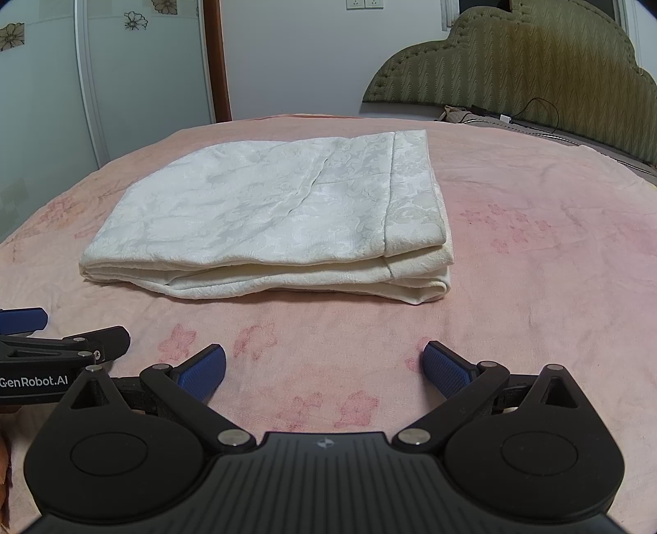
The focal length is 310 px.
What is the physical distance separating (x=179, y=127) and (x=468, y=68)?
4.356 feet

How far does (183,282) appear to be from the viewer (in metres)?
0.19

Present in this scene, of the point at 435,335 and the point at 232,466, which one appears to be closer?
the point at 232,466

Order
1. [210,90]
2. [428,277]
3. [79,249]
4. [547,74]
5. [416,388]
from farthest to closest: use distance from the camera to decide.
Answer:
[210,90], [547,74], [79,249], [428,277], [416,388]

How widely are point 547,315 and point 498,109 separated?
4.616 feet

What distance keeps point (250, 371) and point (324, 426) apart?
0.166 ft

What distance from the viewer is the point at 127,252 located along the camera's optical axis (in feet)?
0.56

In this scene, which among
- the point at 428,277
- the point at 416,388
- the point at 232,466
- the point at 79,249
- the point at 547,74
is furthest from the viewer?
the point at 547,74

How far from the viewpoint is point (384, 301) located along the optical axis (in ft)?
0.59

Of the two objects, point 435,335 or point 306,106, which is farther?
point 306,106

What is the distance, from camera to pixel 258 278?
18.1cm

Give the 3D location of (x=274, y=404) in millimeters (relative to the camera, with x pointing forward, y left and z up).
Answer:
(142, 26, -62)

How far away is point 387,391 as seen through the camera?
141 mm

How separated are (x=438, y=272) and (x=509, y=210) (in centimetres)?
18.3

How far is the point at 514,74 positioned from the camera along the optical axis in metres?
0.98

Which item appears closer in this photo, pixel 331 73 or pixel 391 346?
pixel 391 346

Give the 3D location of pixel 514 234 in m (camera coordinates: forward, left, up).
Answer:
(0.233, -0.165, 0.039)

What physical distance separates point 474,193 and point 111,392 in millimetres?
352

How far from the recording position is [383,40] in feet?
3.53

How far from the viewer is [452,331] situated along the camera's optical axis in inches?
6.29

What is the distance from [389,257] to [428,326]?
45mm

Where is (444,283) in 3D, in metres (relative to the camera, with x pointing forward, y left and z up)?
(0.167, -0.067, -0.003)

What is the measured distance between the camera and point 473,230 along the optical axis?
0.24 m
